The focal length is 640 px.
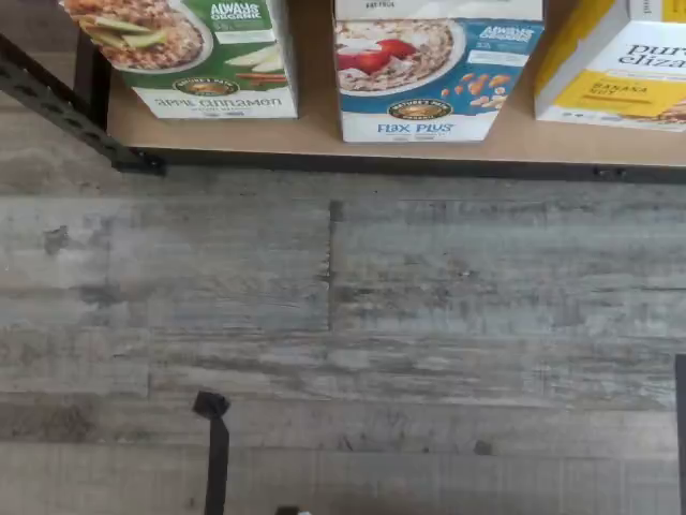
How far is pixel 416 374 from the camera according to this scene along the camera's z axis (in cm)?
64.2

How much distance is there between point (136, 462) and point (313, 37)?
0.444 m

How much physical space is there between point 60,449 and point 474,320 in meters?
0.432

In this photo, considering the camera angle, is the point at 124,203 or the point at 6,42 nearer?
the point at 6,42

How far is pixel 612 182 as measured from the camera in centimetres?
65.4

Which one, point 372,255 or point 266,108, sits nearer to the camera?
point 266,108

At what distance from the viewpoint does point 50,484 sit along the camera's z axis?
0.646 meters

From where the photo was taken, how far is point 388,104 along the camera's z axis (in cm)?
48.9

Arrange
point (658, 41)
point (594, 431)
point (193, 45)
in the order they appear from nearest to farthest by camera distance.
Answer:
point (658, 41) → point (193, 45) → point (594, 431)

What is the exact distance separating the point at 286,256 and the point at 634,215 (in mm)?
351

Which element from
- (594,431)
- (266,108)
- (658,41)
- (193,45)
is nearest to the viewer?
(658,41)

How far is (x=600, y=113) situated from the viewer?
0.540m

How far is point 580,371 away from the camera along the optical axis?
0.638 metres

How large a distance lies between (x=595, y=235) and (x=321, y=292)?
0.921ft

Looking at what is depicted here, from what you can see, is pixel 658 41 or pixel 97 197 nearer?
pixel 658 41

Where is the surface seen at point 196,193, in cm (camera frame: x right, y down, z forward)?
(-15.9, -7.7, 66.4)

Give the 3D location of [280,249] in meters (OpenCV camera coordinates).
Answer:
(-0.073, -0.020, 0.656)

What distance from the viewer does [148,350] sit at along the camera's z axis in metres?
0.653

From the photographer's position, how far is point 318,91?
585 mm

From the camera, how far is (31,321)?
2.160 feet

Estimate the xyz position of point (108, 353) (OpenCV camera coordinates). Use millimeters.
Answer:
(-245, 85, 654)

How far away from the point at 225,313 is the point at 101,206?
16.9cm

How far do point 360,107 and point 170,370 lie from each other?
332mm
